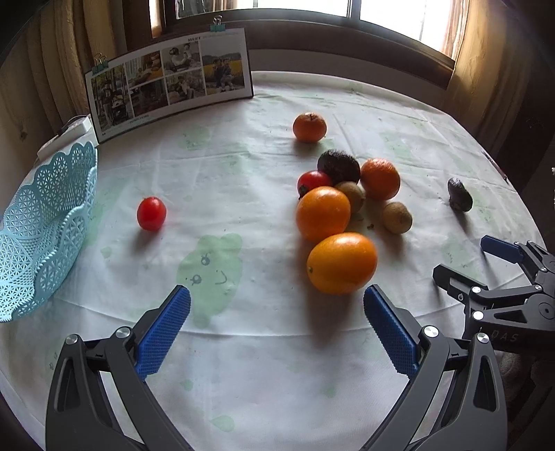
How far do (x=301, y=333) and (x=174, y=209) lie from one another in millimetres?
140

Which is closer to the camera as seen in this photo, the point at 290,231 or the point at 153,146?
the point at 290,231

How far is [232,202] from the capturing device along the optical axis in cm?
17.4

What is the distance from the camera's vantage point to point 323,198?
0.443 feet

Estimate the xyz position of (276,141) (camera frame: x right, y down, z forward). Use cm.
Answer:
(0.2, -10.0, 23.4)

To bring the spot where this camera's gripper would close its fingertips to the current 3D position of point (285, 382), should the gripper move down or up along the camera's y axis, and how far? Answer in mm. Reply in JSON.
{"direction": "down", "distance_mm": 53}

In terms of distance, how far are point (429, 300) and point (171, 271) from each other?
0.193 metres

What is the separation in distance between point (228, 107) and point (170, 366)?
343 mm

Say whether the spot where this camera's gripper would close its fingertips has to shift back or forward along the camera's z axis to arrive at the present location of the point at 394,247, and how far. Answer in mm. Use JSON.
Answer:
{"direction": "forward", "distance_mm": 21}

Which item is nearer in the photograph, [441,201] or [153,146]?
[441,201]

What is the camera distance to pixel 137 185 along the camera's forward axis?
18.8 centimetres

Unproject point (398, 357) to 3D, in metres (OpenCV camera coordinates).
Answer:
(0.050, 0.053, 0.064)

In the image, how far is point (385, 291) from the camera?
131mm

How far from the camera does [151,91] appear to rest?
0.252 metres

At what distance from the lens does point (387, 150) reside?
23.8cm

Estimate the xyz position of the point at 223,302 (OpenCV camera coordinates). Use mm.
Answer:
(-32, 47, 125)

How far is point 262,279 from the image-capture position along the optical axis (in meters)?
0.135

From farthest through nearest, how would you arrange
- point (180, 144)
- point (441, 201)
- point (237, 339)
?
point (180, 144)
point (441, 201)
point (237, 339)

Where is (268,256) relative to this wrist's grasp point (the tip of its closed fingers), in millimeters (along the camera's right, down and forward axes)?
(-4, -15, 15)

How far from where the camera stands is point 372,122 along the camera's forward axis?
28.7 cm

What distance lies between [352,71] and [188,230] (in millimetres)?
751

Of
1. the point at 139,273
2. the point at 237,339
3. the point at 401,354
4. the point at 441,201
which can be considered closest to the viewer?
the point at 401,354

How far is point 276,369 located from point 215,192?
5.80 inches

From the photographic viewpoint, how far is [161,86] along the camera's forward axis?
0.255 meters

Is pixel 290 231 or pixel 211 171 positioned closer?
pixel 290 231

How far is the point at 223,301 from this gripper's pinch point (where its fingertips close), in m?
0.035
